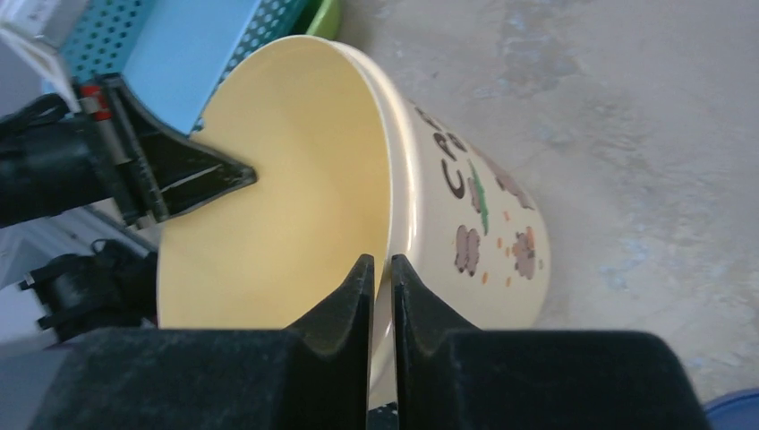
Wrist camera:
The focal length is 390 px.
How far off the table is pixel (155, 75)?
3.5 cm.
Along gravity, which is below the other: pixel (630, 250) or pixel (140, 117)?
Pixel (630, 250).
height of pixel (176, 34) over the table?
3.8 cm.
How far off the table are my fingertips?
31.3 cm.
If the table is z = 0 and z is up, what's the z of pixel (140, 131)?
24.7 cm.
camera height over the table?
45.8 cm.
